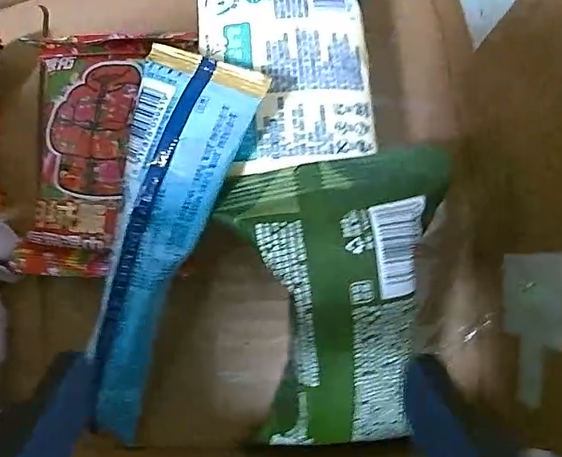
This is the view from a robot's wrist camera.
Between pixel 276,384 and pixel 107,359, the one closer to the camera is pixel 107,359.
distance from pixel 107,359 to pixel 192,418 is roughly 2.2 inches
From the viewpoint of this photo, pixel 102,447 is 8.0 inches away.
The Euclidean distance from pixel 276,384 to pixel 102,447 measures 3.5 inches.
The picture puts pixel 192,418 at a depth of 8.0 inches.
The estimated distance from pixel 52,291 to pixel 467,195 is 7.6 inches.
